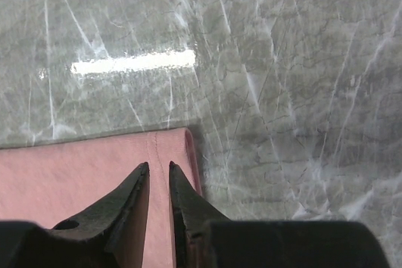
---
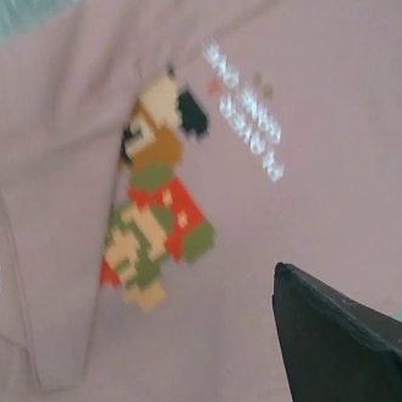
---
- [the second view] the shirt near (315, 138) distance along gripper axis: 24.0 cm
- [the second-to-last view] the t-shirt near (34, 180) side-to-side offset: left 10.6 cm
